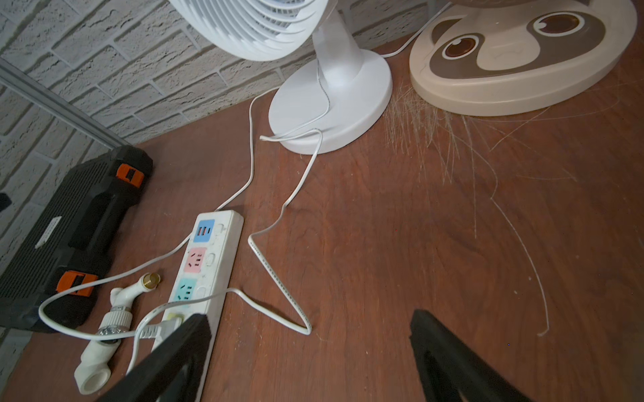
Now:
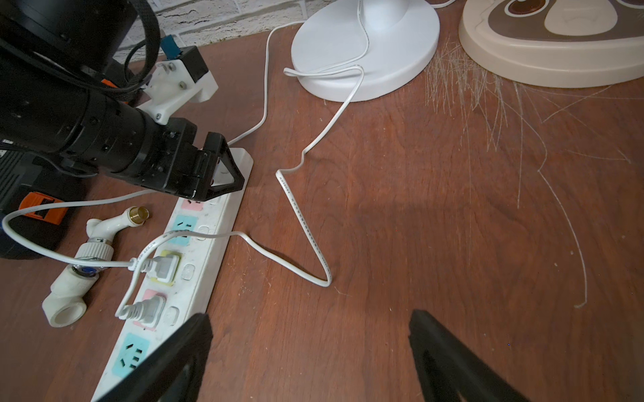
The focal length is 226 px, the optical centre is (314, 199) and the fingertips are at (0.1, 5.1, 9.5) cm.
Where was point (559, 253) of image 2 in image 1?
[518, 279]
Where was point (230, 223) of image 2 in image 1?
[225, 281]
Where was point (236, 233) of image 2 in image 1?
[230, 289]
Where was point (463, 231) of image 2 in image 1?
[427, 267]
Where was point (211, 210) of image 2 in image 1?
[207, 271]
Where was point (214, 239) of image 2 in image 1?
[210, 298]
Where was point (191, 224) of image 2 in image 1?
[192, 286]
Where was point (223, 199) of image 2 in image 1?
[217, 259]
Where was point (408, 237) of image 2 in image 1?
[378, 278]
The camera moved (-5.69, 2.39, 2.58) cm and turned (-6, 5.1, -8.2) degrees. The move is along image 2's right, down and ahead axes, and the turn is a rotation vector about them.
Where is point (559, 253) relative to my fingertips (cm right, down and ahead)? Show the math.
In image 1: (518, 279)
Lens distortion: small
With the camera's turn undone = (518, 279) rotated by (6, -5.1, 8.2) degrees = (468, 273)
Disparity in x = 468 - 559 = -91 px
Pixels from centre = 468 - 314 = 154 px
Depth = (focal length * move right - pixels from centre * move ahead) / disparity = (226 * (-5.69) - 154 * 2.58) / (-91) = (-1285.94 - 397.32) / (-91) = -1683.26 / (-91) = 18.5 cm
Right of the camera ~ 20.2 cm
Down from the camera ~ 4.2 cm
From the fingertips = (right, down, depth) - fingertips = (20.2, 4.2, 18.5) - (0.1, 5.1, 9.5) = (20.1, -0.9, 9.0) cm
Between the fingers? no
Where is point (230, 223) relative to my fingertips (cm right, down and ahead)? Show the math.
In image 1: (225, 281)
Lens distortion: small
With the camera's turn undone = (225, 281) rotated by (6, -5.1, 8.2) degrees = (195, 243)
Disparity in x = 195 - 230 = -35 px
Pixels from centre = 195 - 314 = -119 px
Depth = (focal length * move right - pixels from centre * move ahead) / disparity = (226 * (-5.69) - (-119) * 2.58) / (-35) = (-1285.94 - (-307.02)) / (-35) = -978.92 / (-35) = 28.0 cm
Right of the camera ~ -10.5 cm
Down from the camera ~ 2.8 cm
From the fingertips = (right, down, depth) - fingertips = (-10.5, 2.8, 28.0) - (0.1, 5.1, 9.5) = (-10.6, -2.3, 18.5) cm
Between the fingers? no
